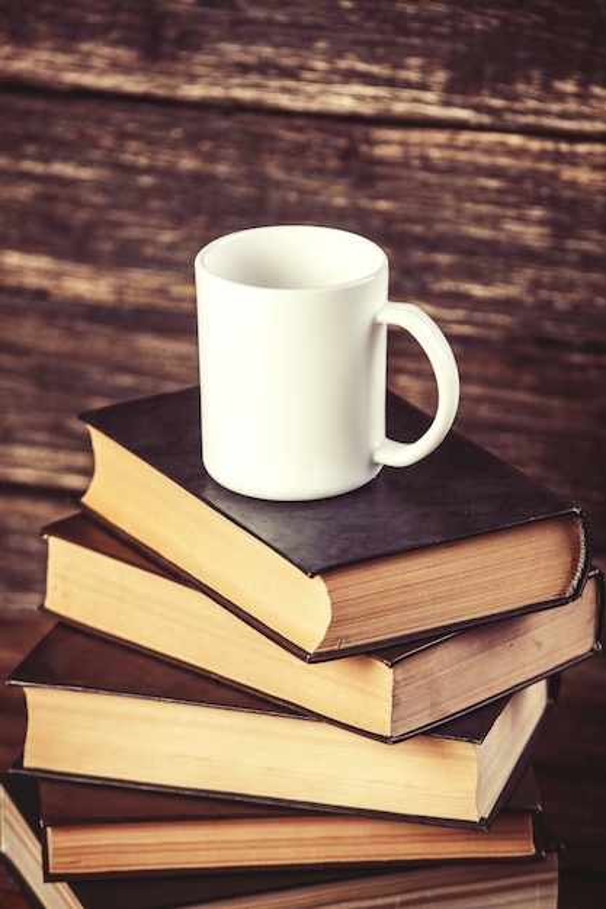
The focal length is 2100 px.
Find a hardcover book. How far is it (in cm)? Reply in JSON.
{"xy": [289, 680], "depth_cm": 88.1}
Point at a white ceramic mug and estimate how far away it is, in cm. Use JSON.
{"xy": [305, 362], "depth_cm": 86.2}
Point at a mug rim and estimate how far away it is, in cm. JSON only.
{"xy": [284, 231], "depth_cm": 91.8}
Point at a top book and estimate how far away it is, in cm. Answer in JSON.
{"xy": [342, 540], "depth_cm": 84.8}
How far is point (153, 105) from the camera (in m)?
1.091
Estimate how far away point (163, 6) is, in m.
1.066
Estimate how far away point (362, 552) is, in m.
0.837
